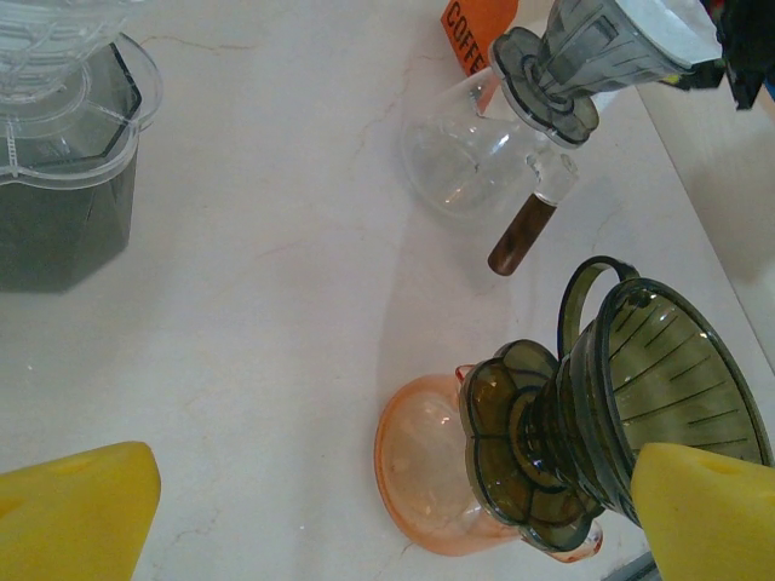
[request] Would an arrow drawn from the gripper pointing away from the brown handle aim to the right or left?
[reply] Left
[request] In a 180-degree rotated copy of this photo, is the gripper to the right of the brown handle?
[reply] Yes
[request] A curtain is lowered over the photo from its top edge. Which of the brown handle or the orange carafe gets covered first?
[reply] The brown handle
